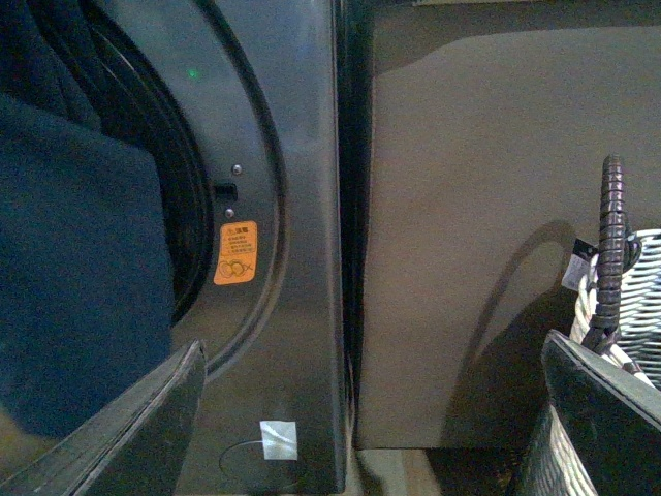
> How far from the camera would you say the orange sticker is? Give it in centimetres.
35.9
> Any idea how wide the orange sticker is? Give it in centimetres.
3.0
